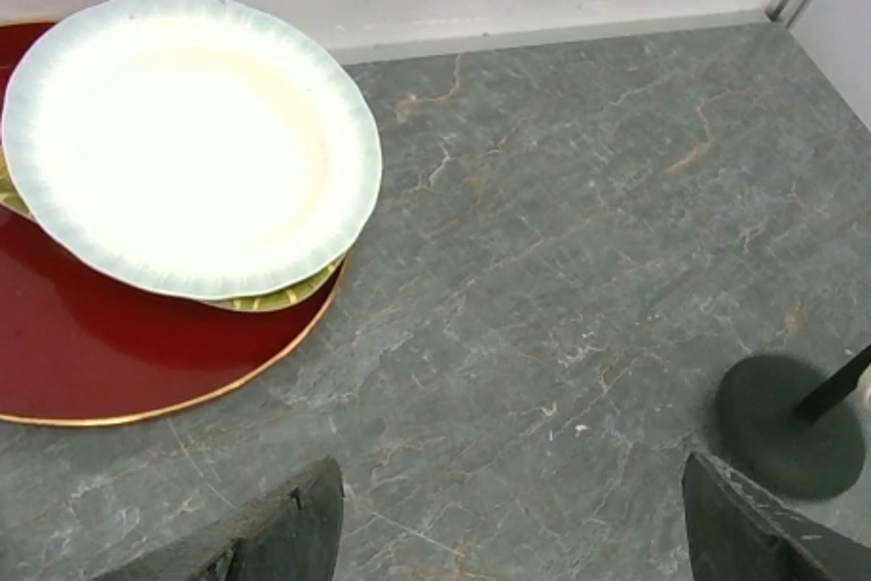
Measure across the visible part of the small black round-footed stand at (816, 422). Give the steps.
Real span ~ 9.5 cm
Edge pixels: (805, 364), (832, 496)
Span in the image = sqrt((832 - 805)**2 + (496 - 364)**2) = 135 px
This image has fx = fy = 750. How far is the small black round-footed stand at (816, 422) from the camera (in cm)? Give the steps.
Depth = focal length * real span / span in the image = 750 * 9.5 / 135 = 52.8 cm
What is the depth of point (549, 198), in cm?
59.7
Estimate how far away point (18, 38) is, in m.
0.484
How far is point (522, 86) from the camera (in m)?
0.649
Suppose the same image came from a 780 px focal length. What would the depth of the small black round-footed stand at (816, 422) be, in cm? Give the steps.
Depth = focal length * real span / span in the image = 780 * 9.5 / 135 = 54.9 cm
